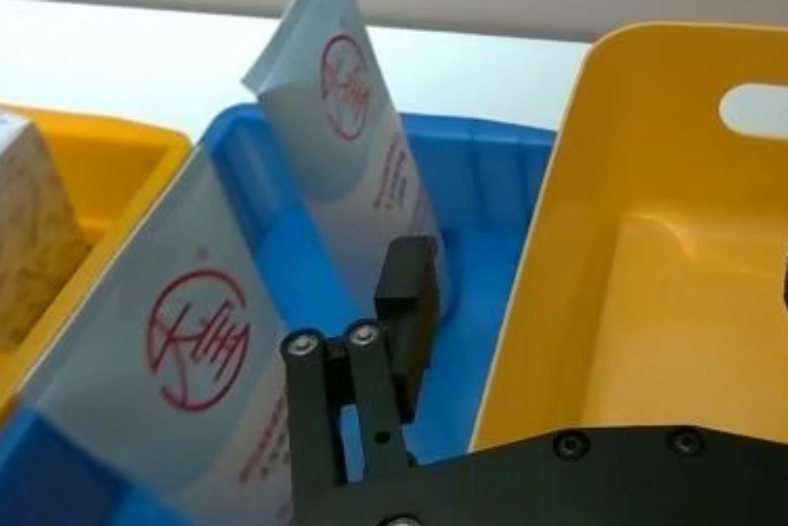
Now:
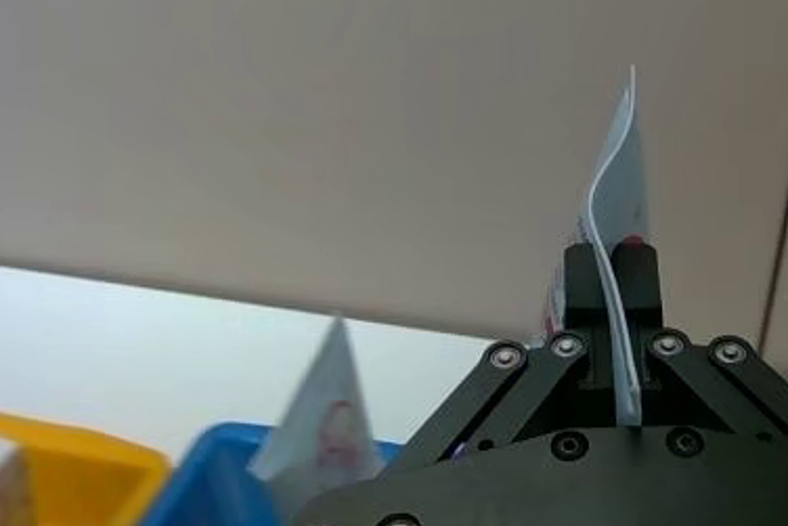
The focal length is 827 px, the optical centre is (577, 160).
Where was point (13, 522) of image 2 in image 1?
[44, 200]
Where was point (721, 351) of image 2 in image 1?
on the gripper
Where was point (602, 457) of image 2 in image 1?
on the gripper
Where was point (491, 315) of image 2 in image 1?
[511, 8]
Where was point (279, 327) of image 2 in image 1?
hidden
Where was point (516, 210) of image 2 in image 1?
out of view
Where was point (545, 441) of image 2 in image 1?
on the gripper
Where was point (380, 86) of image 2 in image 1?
out of view
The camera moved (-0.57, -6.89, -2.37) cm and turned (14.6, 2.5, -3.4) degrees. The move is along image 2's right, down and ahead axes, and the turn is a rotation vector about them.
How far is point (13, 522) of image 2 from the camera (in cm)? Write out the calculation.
Same point in image 1: (44, 200)
Lens distortion: too large to triangulate
Estimated depth ~ 36.3 cm
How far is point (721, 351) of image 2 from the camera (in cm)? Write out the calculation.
Same point in image 1: it moves with the camera, so can't triangulate
Estimated depth ~ 14.9 cm
